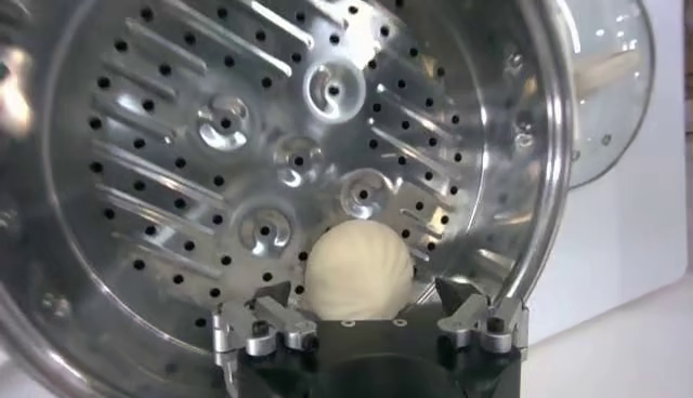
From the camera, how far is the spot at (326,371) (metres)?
0.134 m

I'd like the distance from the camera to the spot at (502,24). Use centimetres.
21.3 cm

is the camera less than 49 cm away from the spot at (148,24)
yes

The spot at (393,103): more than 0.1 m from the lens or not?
yes

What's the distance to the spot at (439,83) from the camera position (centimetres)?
25.4 cm

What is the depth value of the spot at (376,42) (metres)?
0.238 m

